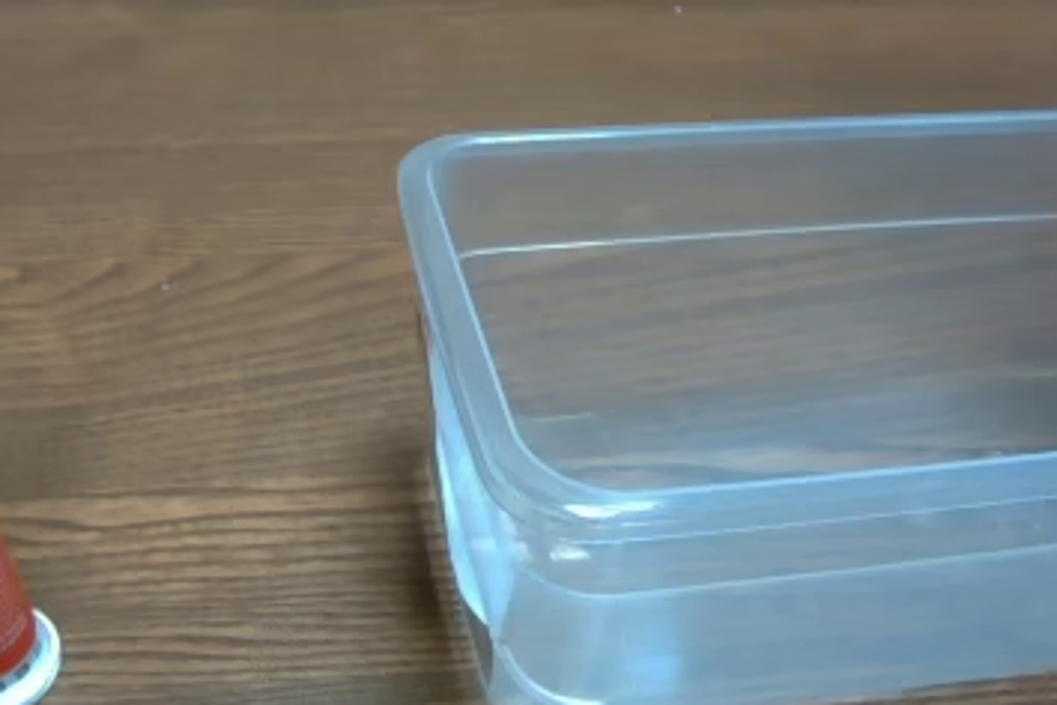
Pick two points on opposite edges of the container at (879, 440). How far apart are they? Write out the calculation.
Real size ≈ 15.2 cm
Edges: (887, 117), (916, 684)
Size in the image = sqrt((916 - 887)^2 + (684 - 117)^2) = 568 px
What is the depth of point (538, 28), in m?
0.542
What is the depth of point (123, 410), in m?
0.316
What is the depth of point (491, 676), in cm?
24.6
